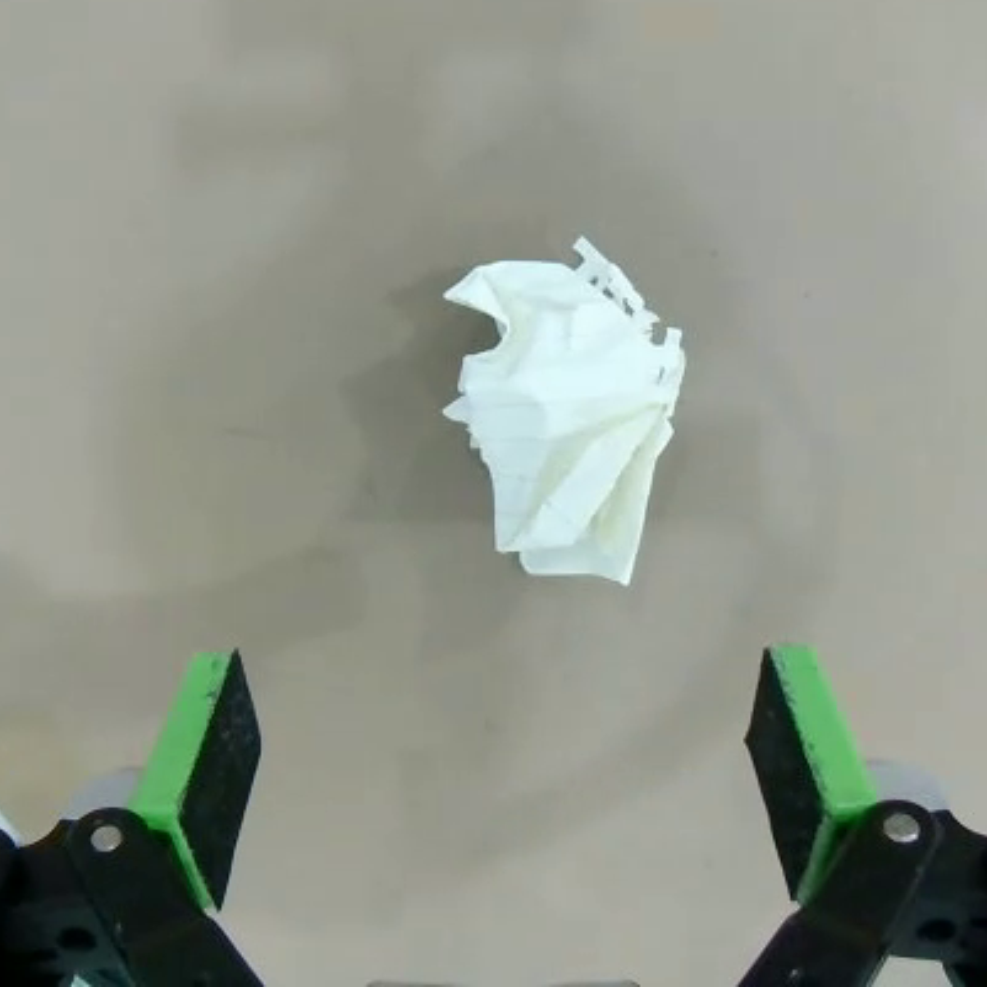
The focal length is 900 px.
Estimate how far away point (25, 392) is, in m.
0.193
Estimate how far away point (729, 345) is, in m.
0.210
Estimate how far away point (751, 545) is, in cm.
22.6
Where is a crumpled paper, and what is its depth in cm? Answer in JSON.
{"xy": [569, 441], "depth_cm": 17.2}
